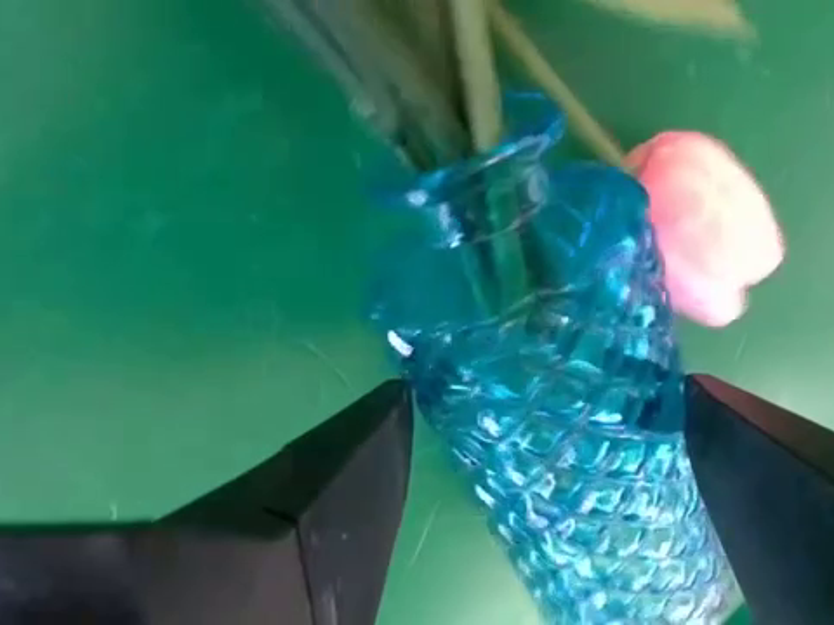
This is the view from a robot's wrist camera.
Q: in the end effector's frame, how should the end effector translate to align with the blue vase at (522, 315) (cm)?
Answer:
Left by 0.3 cm / up by 2.1 cm
